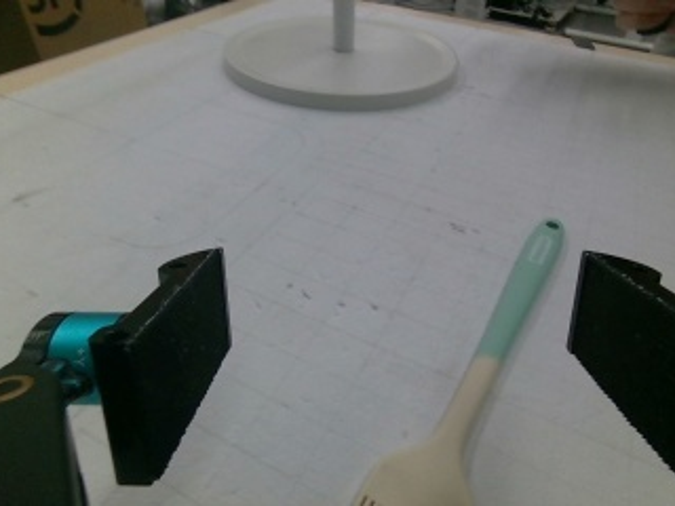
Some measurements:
Estimate the true distance between the surface at (x=528, y=374) and the surface at (x=131, y=247).
approximately 7.3 in
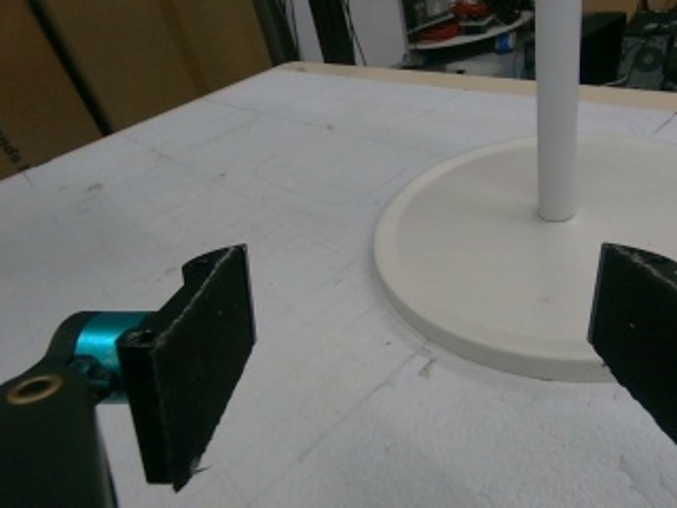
Estimate the true distance between the surface at (x=189, y=30) and the surface at (x=238, y=415).
approximately 64.7 in
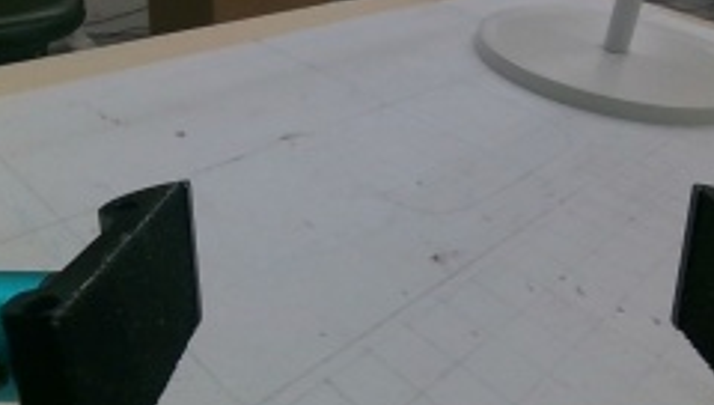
Estimate the true distance between the surface at (x=650, y=37) and the surface at (x=412, y=46).
approximately 8.0 in
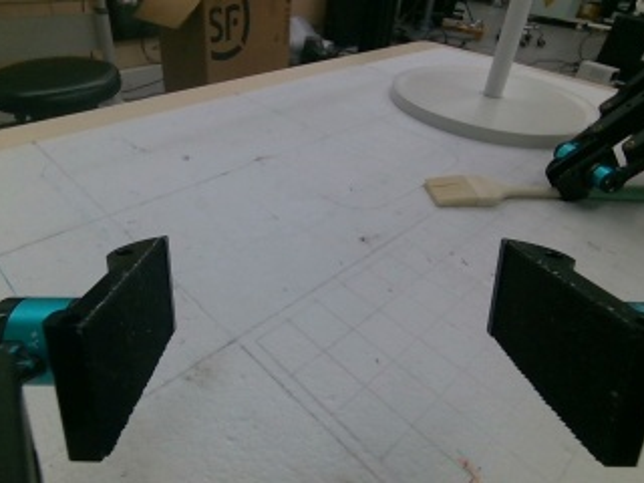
Estimate the true distance between the surface at (x=566, y=351) and the surface at (x=115, y=33).
approximately 103.2 in
